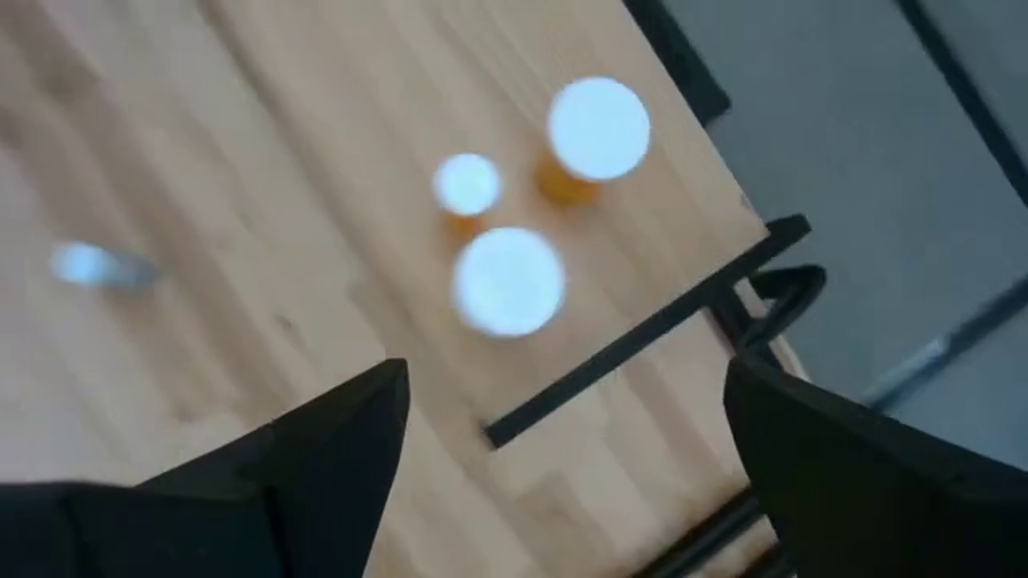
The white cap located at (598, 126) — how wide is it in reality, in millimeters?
45 millimeters
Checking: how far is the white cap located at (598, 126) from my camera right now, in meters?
0.229 meters
